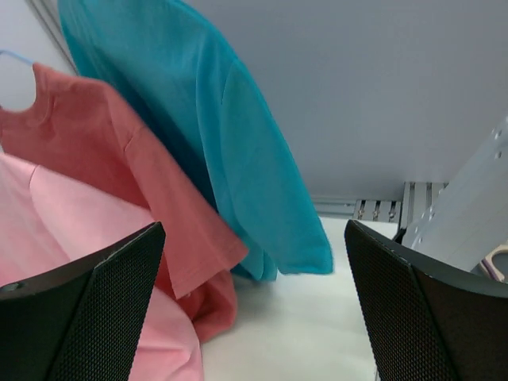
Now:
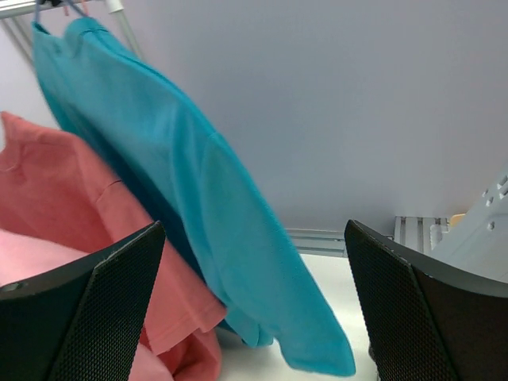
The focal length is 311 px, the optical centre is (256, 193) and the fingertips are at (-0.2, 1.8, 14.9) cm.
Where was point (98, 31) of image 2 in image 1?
out of view
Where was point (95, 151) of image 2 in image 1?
[123, 96]
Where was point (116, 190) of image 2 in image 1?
[144, 135]
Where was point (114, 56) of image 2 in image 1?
out of view
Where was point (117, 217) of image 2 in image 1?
[145, 163]
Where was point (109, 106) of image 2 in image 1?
[137, 44]
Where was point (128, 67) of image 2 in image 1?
[160, 2]
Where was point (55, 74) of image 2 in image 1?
[82, 17]
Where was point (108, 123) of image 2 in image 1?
[134, 62]
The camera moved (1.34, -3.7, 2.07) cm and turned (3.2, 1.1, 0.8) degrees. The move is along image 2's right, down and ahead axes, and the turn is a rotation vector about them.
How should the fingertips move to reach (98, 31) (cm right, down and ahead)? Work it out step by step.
Match in image 1: out of view, so can't triangulate
Depth ~ 21.6 cm
Right of the camera ~ -11.2 cm
Down from the camera ~ -11.4 cm
Offset = (right, down, depth) - fingertips = (-11.2, -11.4, 21.6) - (-0.2, 1.8, 14.9) = (-11.0, -13.2, 6.7) cm
If I closed now, would that point be between the fingertips? no
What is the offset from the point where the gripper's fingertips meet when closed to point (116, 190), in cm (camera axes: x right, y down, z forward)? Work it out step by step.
Match in image 1: (144, 135)
Lens distortion: small
With the camera's turn undone = (144, 135) rotated by (-3.2, -1.1, -0.8) degrees = (138, 154)
Parallax in y = 154 - 190 = -36 px
Pixels from centre = 154 - 193 = -39 px
Depth = (focal length * move down - pixels from centre * move ahead) / parallax = (311 * (-3.7) - (-39) * 2.07) / (-36) = (-1150.7 - (-80.73)) / (-36) = -1069.97 / (-36) = 29.7 cm
Right of the camera ~ -13.5 cm
Down from the camera ~ -0.2 cm
Offset = (right, down, depth) - fingertips = (-13.5, -0.2, 29.7) - (-0.2, 1.8, 14.9) = (-13.3, -2.0, 14.8) cm
If I closed now, would that point be between the fingertips? no
